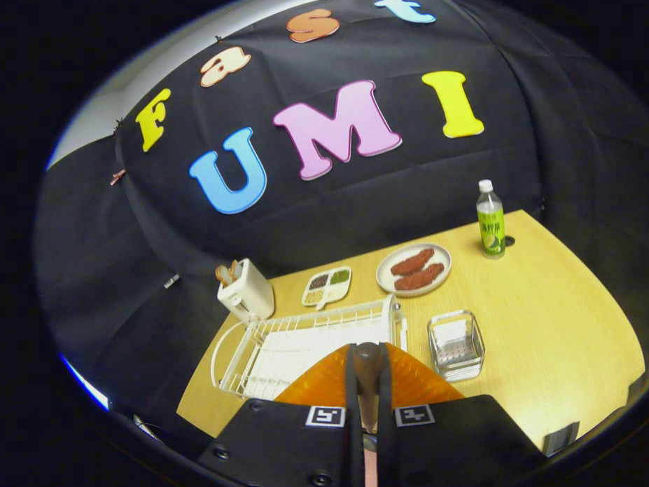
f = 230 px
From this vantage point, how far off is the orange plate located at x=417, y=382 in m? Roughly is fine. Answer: 0.08 m or so.
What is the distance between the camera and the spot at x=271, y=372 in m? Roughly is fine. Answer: 0.45 m.
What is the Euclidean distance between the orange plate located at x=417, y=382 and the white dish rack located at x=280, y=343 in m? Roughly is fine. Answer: Approximately 0.53 m.
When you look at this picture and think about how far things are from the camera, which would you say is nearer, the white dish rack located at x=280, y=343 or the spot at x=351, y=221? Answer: I'd say the white dish rack located at x=280, y=343.
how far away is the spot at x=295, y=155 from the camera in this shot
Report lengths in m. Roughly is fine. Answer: It's roughly 0.71 m from the lens.
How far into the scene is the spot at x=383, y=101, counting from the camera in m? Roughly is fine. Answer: It's about 0.57 m away.
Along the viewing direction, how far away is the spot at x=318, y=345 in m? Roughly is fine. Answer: Approximately 0.47 m.
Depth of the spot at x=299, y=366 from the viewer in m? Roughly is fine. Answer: Around 0.43 m.
